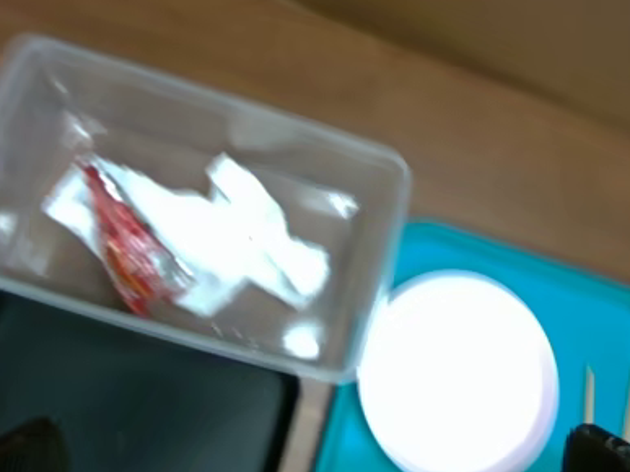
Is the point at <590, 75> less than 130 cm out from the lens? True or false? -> true
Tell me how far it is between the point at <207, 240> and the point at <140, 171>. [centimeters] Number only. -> 9.3
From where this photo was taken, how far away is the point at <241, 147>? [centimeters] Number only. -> 46.6
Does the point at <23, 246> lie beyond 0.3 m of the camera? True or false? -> true
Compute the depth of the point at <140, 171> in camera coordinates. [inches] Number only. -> 18.9
